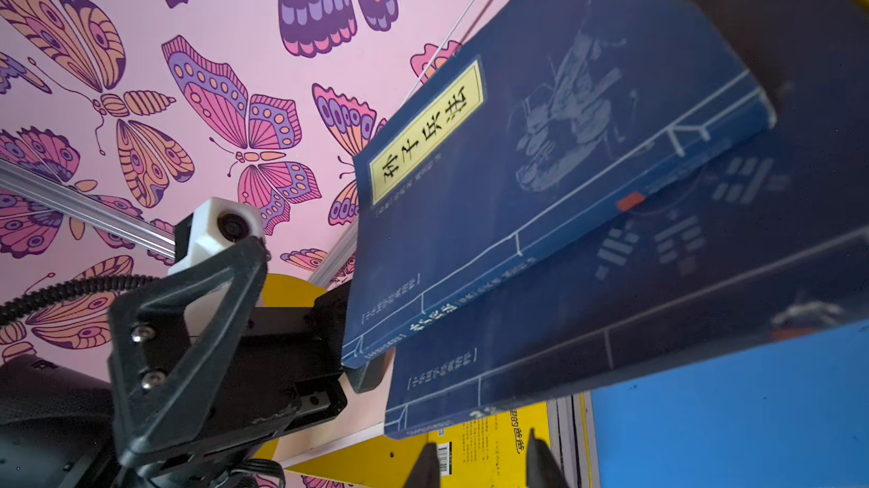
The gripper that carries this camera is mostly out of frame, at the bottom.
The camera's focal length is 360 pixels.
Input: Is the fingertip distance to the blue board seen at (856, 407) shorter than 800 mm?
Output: yes
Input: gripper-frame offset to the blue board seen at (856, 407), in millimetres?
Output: The fingertips will meet the blue board seen at (856, 407) after a gripper-frame move of 260 mm to the right, 110 mm down and 119 mm forward.
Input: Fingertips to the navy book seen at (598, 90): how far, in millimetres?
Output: 104 mm from the fingertips.
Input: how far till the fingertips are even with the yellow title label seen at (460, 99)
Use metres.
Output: Something like 0.116 m.
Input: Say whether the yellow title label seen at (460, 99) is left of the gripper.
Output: yes
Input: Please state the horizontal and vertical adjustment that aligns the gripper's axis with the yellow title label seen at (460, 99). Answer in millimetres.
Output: It's 12 mm to the left and 76 mm up.
